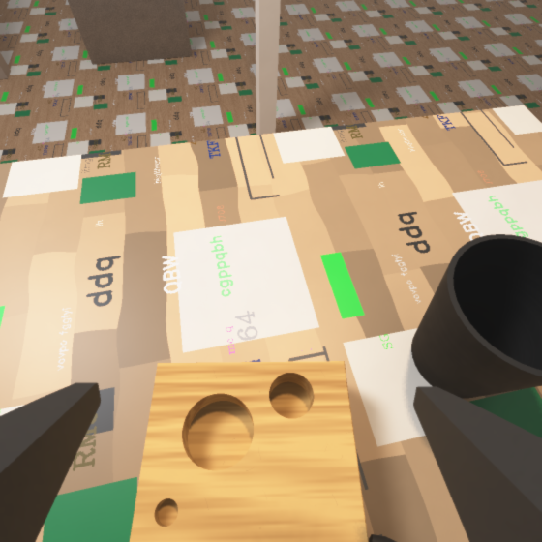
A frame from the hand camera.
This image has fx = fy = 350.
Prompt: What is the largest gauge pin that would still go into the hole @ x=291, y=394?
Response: about 2.4 cm

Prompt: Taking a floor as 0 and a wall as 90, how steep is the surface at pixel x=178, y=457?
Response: about 0 deg

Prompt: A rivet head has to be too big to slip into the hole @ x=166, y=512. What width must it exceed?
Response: about 1.1 cm

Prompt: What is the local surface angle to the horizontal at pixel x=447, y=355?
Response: about 82 deg

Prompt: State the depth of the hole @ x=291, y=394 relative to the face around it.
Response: about 1.9 cm

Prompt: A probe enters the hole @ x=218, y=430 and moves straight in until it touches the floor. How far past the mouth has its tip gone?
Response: about 1.7 cm

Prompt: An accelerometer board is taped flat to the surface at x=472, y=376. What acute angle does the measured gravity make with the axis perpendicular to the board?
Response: about 82 deg

